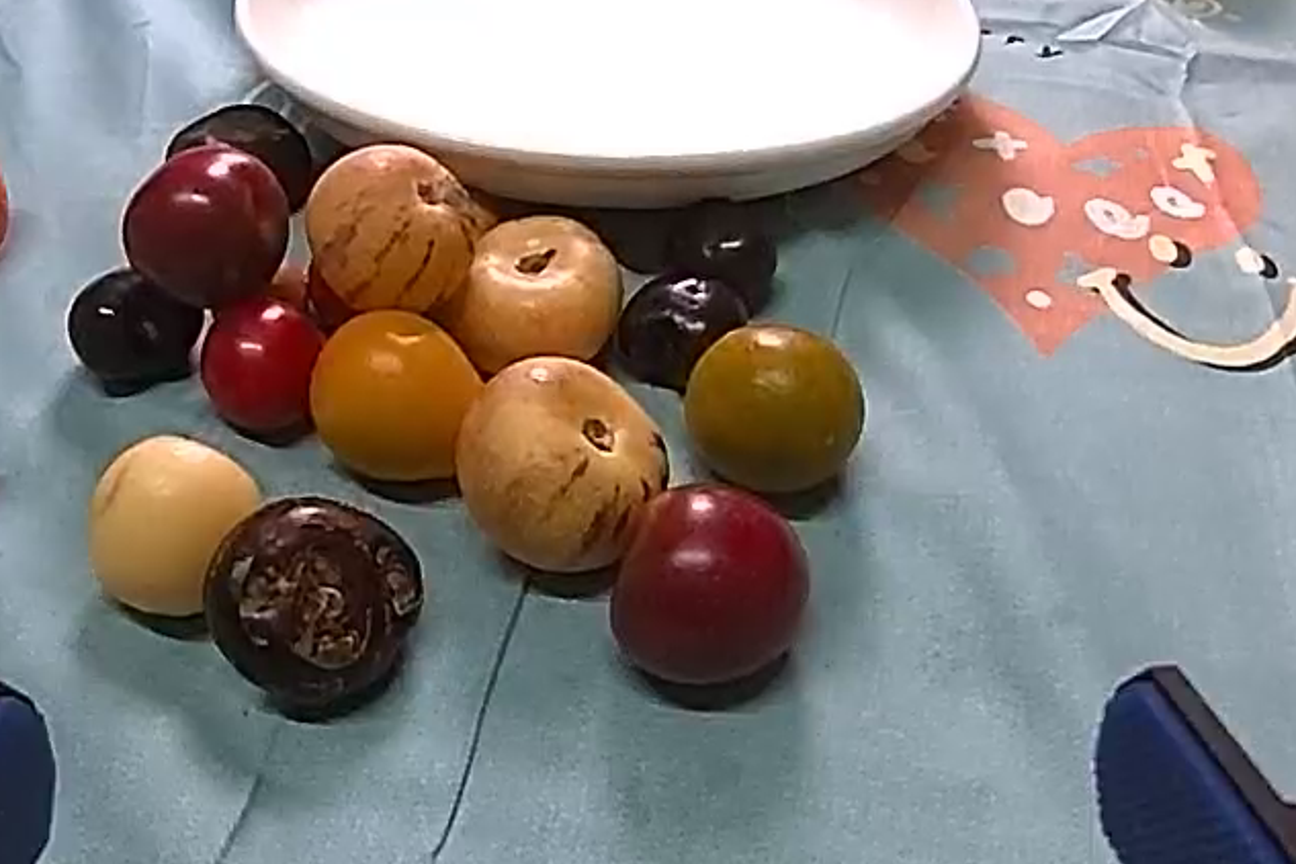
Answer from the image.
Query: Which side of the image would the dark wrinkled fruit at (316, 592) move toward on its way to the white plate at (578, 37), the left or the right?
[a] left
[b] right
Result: b
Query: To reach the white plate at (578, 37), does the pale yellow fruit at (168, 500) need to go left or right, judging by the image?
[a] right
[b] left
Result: a
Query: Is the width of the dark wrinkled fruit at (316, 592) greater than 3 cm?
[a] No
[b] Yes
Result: b
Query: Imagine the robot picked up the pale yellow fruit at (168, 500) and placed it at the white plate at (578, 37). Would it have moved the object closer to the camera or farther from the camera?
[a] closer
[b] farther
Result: b
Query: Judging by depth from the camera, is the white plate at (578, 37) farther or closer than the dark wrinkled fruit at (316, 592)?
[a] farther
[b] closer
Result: a
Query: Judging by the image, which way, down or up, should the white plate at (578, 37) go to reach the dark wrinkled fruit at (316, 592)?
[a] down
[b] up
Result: a
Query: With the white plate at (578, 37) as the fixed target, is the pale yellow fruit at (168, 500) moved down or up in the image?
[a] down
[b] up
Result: b
